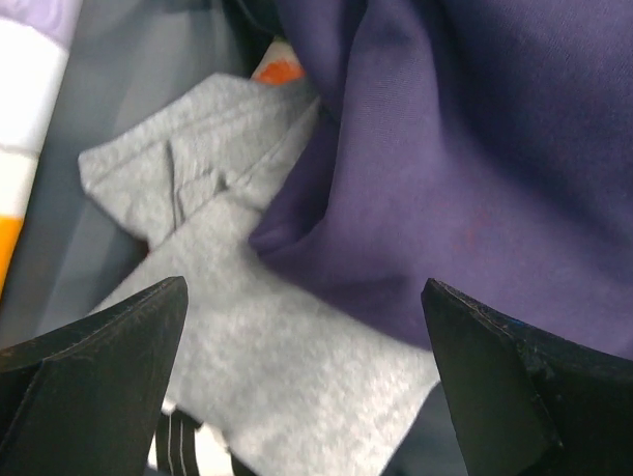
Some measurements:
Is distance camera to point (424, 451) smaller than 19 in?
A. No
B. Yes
B. Yes
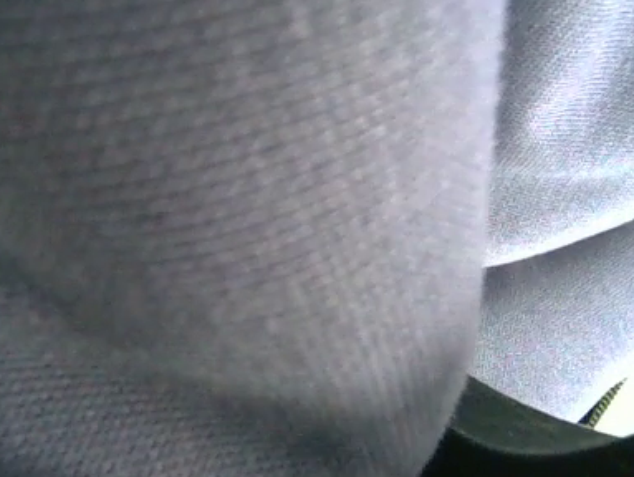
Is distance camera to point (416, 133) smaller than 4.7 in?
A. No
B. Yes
B. Yes
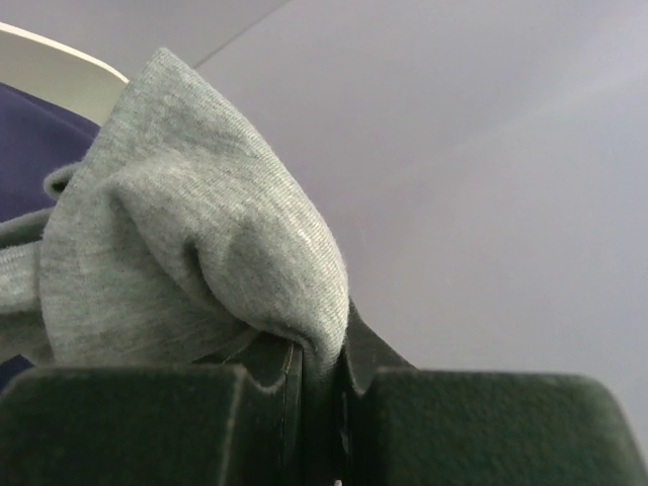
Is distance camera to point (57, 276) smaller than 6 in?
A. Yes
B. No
A. Yes
